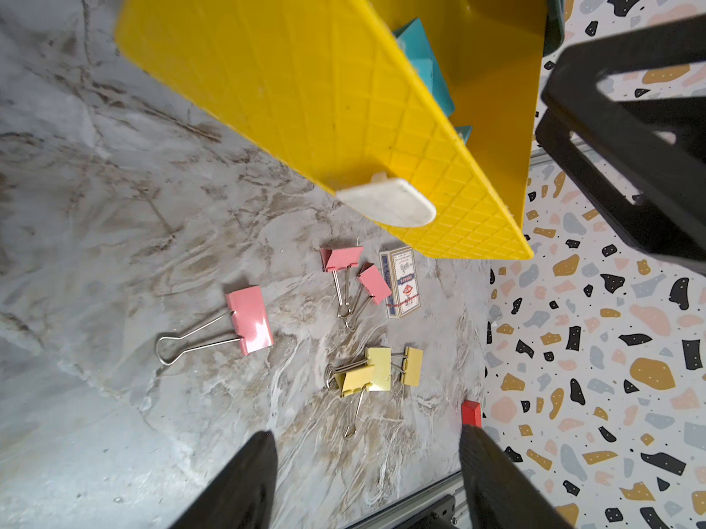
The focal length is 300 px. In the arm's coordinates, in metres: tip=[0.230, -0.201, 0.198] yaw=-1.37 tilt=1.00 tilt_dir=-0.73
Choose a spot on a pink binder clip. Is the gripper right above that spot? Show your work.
Pink binder clip: pixel (246, 304)
Where the gripper would land: (164, 364)
Error right in the picture: about 0.052 m
Error up in the picture: about 0.038 m
Picture right, in the arm's axes = (cos(yaw), sin(yaw)) = (cos(-1.37), sin(-1.37)) = (0.199, -0.980)
Picture up, in the arm's axes = (-sin(yaw), cos(yaw)) = (0.980, 0.199)
Move = error right * picture right + error up * picture up = 0.052 * (0.199, -0.980) + 0.038 * (0.980, 0.199) = (0.048, -0.043) m
Target = tip + move = (0.230, -0.201) + (0.048, -0.043) = (0.278, -0.244) m
Distance to move = sqrt(0.048^2 + (-0.043)^2) = 0.064 m
Lined up (within 0.02 m)? 0.064 >= 0.02, so no
